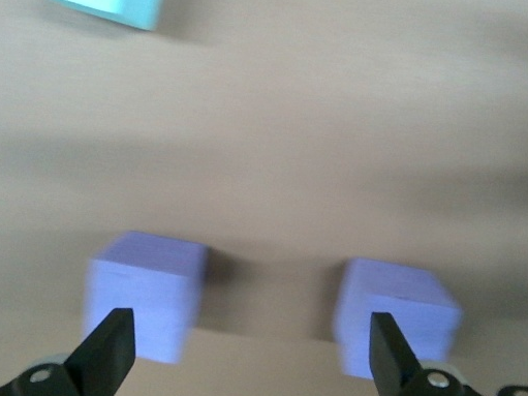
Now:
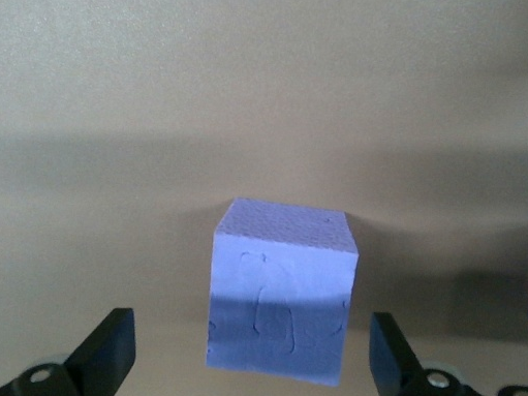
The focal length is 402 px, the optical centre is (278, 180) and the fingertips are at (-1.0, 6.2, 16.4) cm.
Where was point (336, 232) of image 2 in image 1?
[181, 260]
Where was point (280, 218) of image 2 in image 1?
[148, 248]
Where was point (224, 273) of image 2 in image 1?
[103, 285]
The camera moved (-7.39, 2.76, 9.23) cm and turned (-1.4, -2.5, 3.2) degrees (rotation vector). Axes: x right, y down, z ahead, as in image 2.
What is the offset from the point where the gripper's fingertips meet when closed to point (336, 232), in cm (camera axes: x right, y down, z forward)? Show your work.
In image 1: (181, 260)
Lens distortion: small
With the camera's turn undone = (181, 260) rotated by (1.4, 2.5, -3.2) degrees = (204, 254)
Parallax in x = 204 - 336 = -132 px
Pixels from centre = 204 - 278 = -74 px
Depth = (focal length · move right - pixels from centre · move ahead) / parallax = (402 · (-7.39) - (-74) · 9.23) / (-132) = (-2970.78 - (-683.02)) / (-132) = -2287.76 / (-132) = 17.3 cm
Right of the camera = (x - centre x) · depth / focal length = (336 - 278) · 17.3 / 402 = 2.5 cm
Down from the camera = (y - centre y) · depth / focal length = (232 - 180) · 17.3 / 402 = 2.2 cm
Offset = (right, down, depth) - fingertips = (2.5, 2.2, 17.3) - (-1.0, 6.2, 16.4) = (3.5, -4.0, 0.9) cm
Would the fingertips close on that exact spot? no
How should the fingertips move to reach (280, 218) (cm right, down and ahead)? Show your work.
In image 1: (148, 248)
Lens distortion: small
With the camera's turn undone = (148, 248) rotated by (1.4, 2.5, -3.2) degrees = (171, 244)
Parallax in x = 171 - 280 = -109 px
Pixels from centre = 171 - 278 = -107 px
Depth = (focal length · move right - pixels from centre · move ahead) / parallax = (402 · (-7.39) - (-107) · 9.23) / (-109) = (-2970.78 - (-987.61)) / (-109) = -1983.17 / (-109) = 18.2 cm
Right of the camera = (x - centre x) · depth / focal length = (280 - 278) · 18.2 / 402 = 0.1 cm
Down from the camera = (y - centre y) · depth / focal length = (218 - 180) · 18.2 / 402 = 1.7 cm
Offset = (right, down, depth) - fingertips = (0.1, 1.7, 18.2) - (-1.0, 6.2, 16.4) = (1.1, -4.5, 1.8) cm
Would the fingertips close on that exact spot? no
